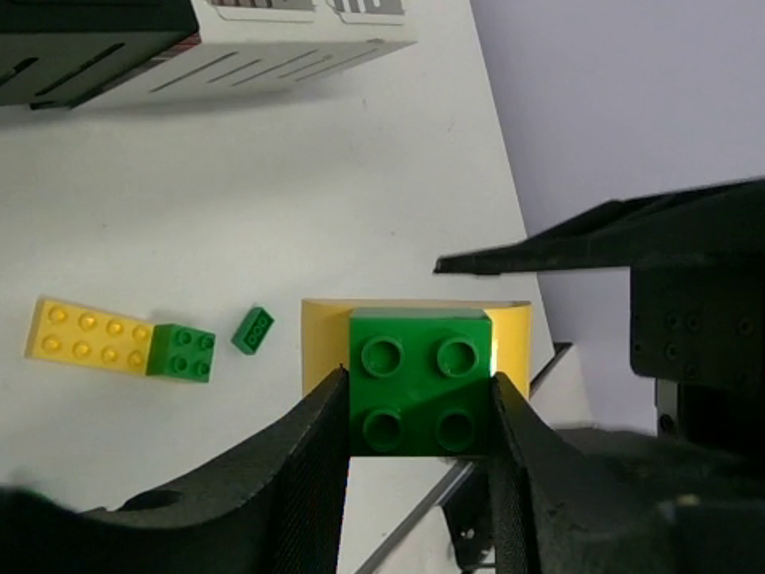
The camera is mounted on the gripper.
Between the green brick located at (420, 360) and the yellow brick located at (69, 333), the one that lies farther from the camera is the yellow brick.
The yellow brick located at (69, 333) has a width of 3 cm.
The green brick located at (420, 360) is approximately 3 cm in width.
The segment joining the green brick located at (420, 360) and the yellow brick located at (69, 333) has a length of 29 cm.
